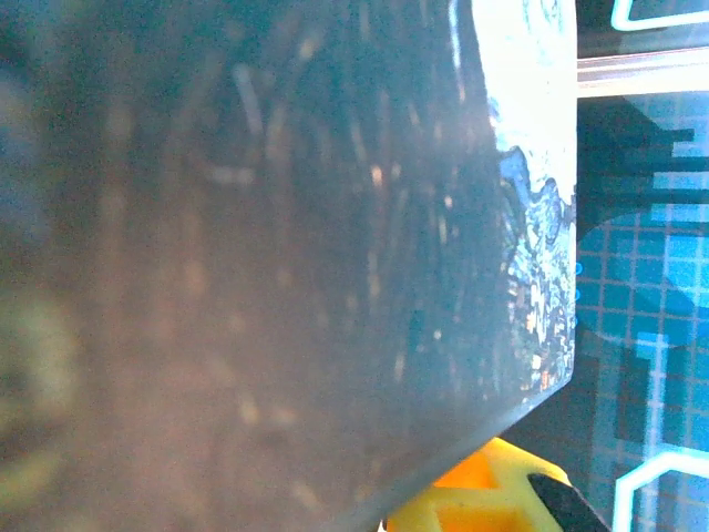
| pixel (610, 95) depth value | 0.61 m |
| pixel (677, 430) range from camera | 0.53 m |
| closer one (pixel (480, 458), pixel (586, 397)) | Pixel (480, 458) |
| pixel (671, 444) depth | 0.53 m |
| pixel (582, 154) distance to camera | 0.61 m |
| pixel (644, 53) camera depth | 0.56 m |
